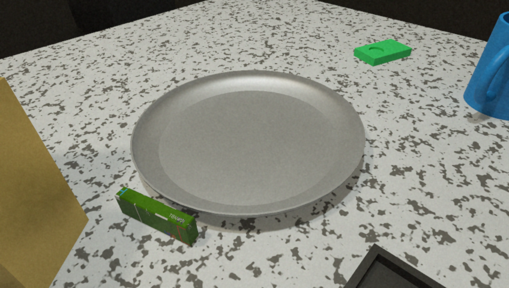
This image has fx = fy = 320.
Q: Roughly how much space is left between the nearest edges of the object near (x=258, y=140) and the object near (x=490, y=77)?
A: 0.11 metres
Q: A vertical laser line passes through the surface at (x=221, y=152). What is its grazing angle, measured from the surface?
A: 90°
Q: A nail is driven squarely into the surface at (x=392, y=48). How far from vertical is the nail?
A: 0°
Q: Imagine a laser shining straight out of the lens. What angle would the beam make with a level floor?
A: 40°
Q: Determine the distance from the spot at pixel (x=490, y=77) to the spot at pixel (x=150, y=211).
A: 0.31 metres
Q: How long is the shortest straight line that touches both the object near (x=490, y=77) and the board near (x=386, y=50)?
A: 0.10 metres
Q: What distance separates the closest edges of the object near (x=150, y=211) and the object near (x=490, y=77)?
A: 0.28 metres
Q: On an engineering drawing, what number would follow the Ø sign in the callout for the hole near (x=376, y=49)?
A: 0.02 metres
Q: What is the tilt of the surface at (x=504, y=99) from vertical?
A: 0°
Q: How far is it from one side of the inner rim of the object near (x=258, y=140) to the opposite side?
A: 0.21 metres
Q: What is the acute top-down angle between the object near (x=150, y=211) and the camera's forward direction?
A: 61°
